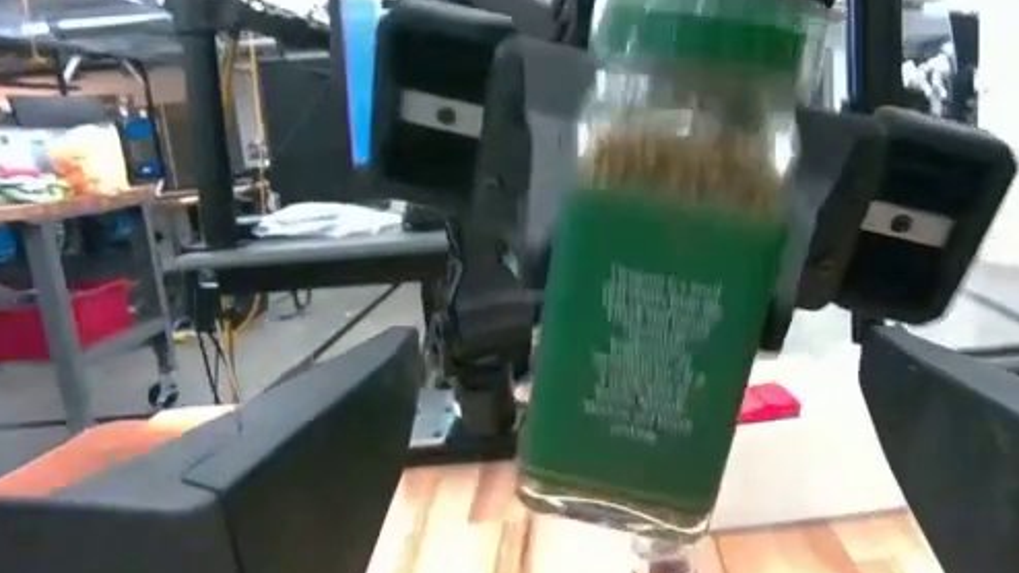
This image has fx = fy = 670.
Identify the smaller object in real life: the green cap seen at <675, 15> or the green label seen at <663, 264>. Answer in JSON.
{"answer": "green cap"}
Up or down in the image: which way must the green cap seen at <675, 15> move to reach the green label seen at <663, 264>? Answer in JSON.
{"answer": "down"}
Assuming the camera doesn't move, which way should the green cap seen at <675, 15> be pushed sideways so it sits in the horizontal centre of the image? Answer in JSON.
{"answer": "left"}
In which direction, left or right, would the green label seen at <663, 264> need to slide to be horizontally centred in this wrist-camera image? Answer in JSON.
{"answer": "left"}
